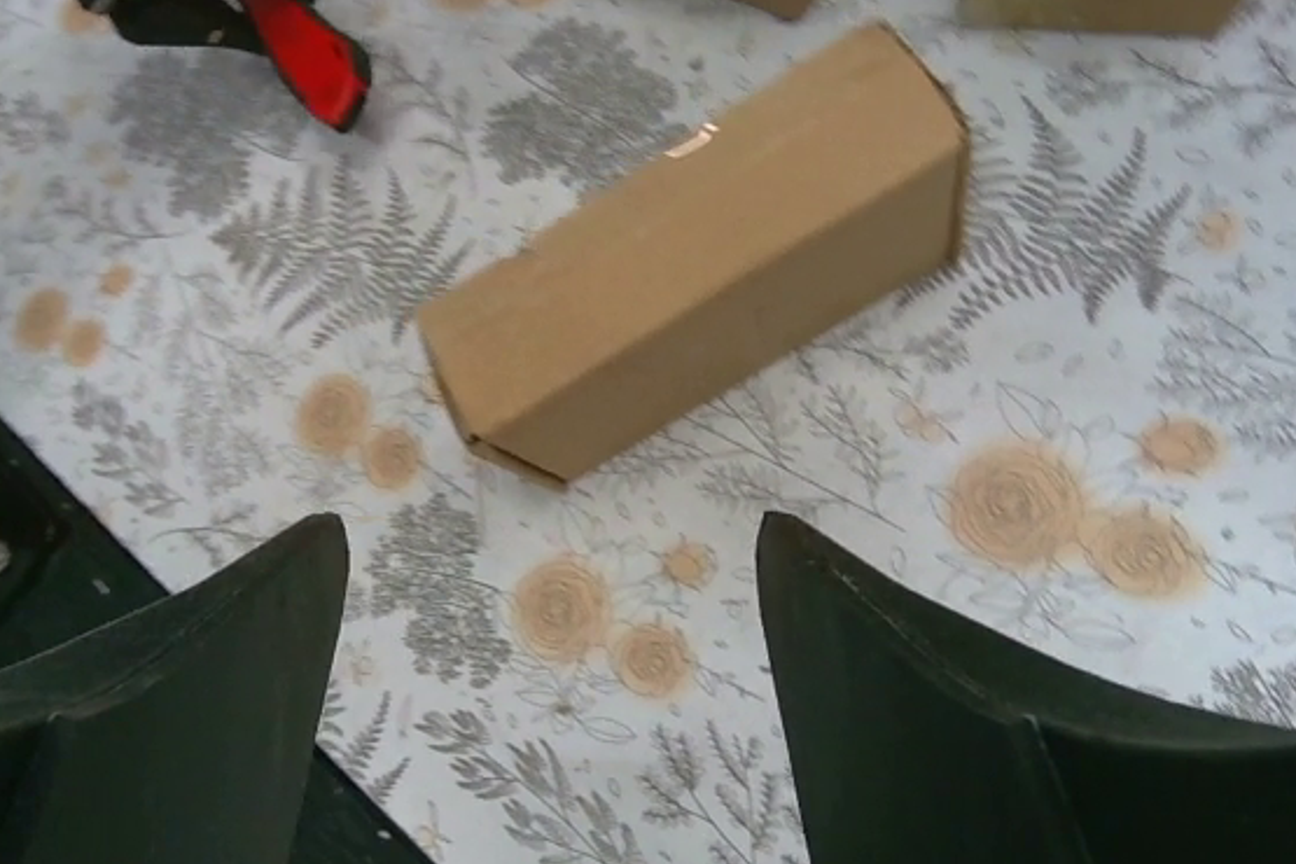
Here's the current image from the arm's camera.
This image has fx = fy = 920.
Check the length of the box at pixel 816,199.
7.1 inches end to end.
